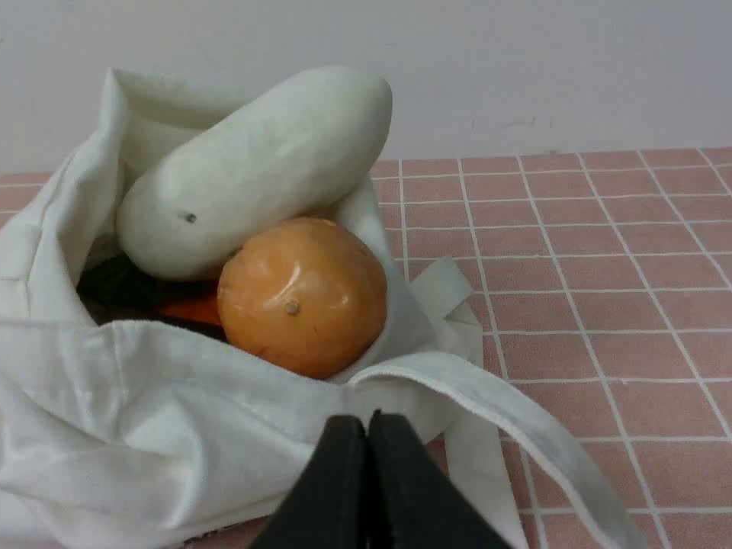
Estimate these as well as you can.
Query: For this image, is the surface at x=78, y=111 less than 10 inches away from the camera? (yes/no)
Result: No.
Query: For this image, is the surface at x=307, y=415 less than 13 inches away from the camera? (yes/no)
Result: Yes.
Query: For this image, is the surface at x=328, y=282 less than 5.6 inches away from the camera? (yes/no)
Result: No.
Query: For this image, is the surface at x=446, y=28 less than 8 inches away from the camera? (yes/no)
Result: No.
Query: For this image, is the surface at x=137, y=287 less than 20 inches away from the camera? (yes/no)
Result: Yes.
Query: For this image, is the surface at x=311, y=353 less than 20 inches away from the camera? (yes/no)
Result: Yes.
